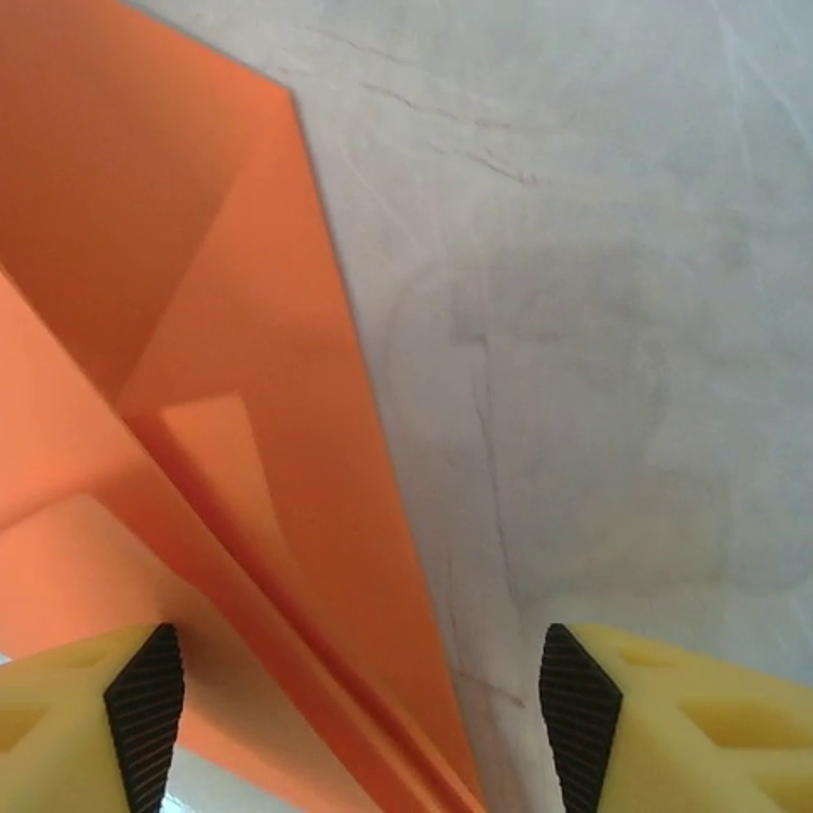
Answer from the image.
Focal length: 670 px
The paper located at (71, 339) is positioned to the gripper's left.
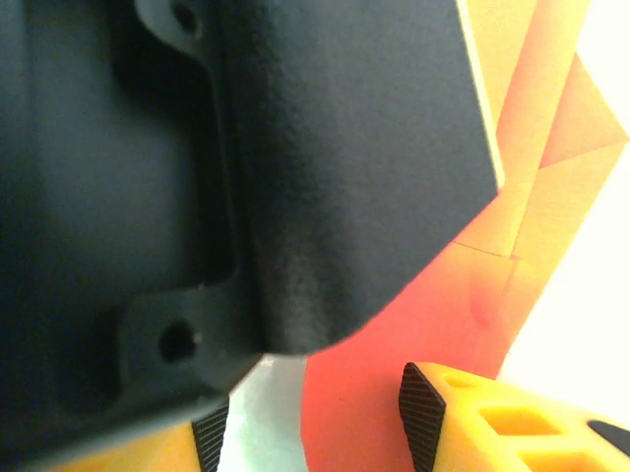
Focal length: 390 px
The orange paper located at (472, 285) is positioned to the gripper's right.
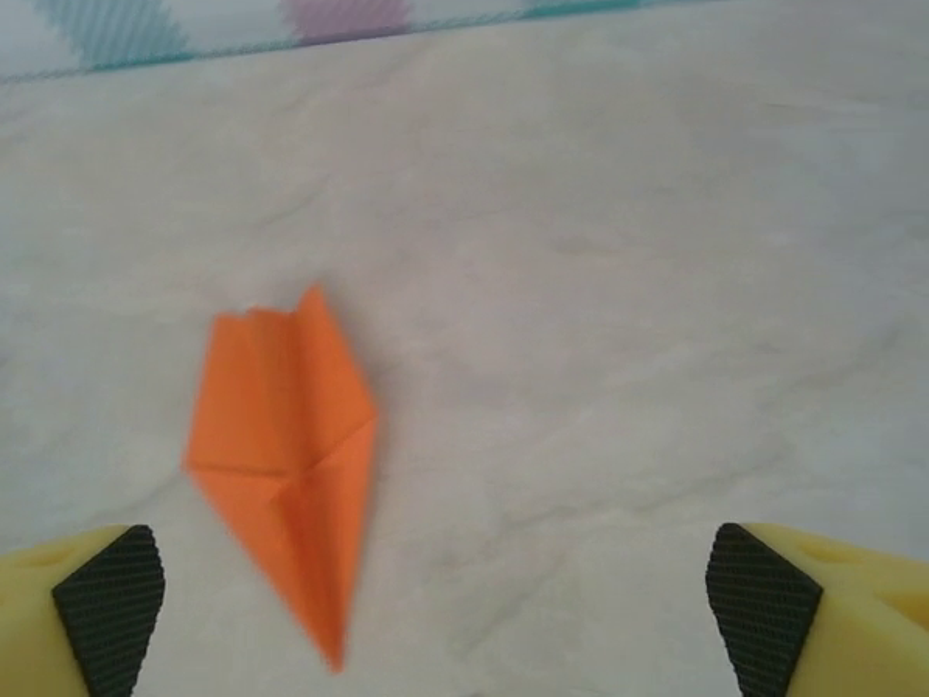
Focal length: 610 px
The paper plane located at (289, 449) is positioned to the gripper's left.
